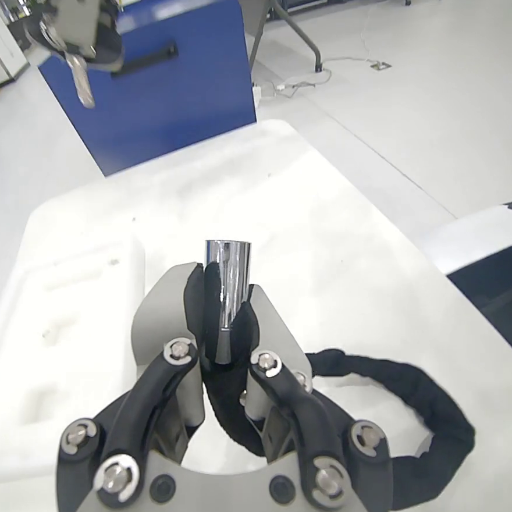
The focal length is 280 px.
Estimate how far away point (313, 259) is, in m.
0.362
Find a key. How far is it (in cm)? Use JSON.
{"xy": [81, 87], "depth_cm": 16.5}
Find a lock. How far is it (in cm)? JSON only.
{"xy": [227, 258], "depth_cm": 11.8}
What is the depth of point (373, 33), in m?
2.377
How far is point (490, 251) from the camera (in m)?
0.575
